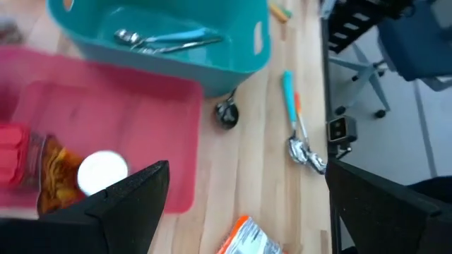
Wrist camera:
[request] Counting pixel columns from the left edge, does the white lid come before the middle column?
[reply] yes
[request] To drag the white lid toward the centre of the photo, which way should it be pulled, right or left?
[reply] right
